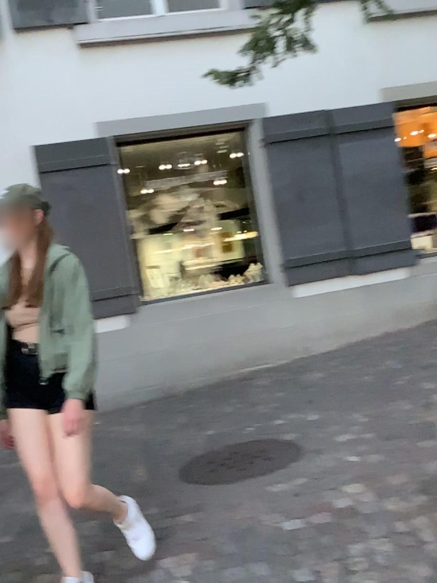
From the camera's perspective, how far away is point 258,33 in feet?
8.38

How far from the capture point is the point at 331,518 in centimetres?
358

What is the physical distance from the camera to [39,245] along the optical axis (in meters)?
3.09

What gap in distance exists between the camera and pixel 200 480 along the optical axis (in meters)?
4.41

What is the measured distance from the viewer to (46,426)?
10.0 ft

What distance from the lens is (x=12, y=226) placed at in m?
3.07

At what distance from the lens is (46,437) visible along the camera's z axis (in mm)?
3058

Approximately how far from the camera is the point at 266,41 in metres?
2.55

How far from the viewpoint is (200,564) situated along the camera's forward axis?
335cm
